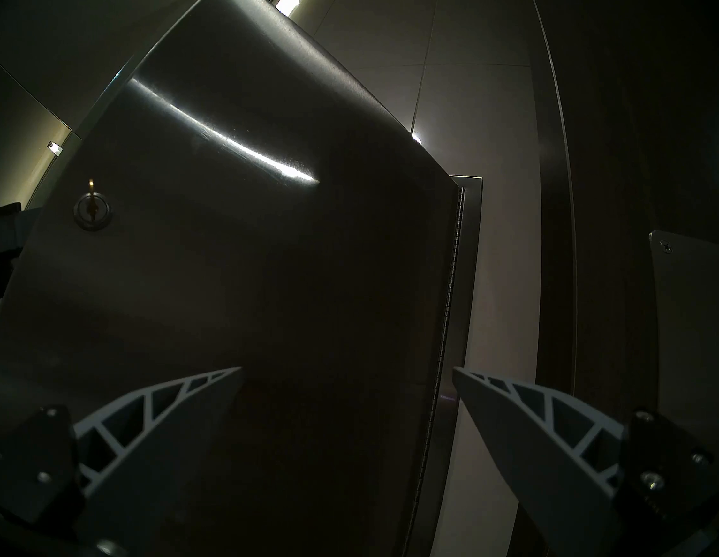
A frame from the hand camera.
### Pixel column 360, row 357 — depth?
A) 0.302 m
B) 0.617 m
A

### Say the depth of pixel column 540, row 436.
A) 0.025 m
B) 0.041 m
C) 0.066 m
C

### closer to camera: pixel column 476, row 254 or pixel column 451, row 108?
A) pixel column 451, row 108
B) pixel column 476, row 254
B

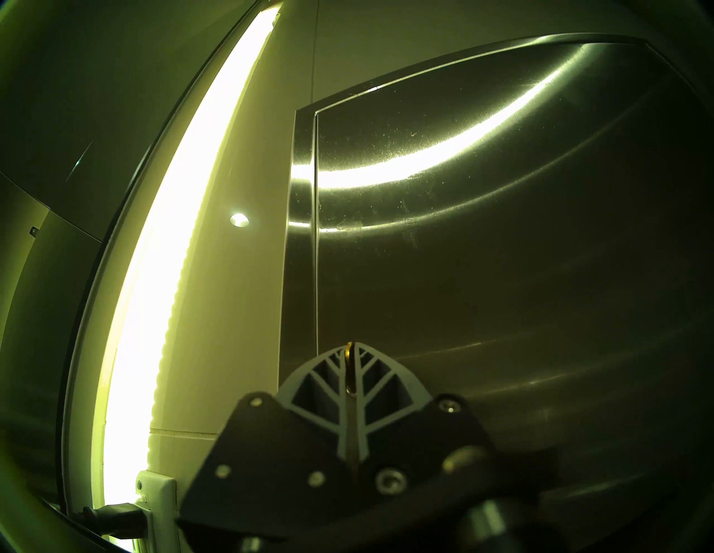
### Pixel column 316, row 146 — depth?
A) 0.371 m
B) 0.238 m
B

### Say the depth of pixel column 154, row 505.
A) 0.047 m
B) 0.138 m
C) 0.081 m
B

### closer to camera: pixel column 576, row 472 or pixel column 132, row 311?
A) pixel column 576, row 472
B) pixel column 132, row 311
A

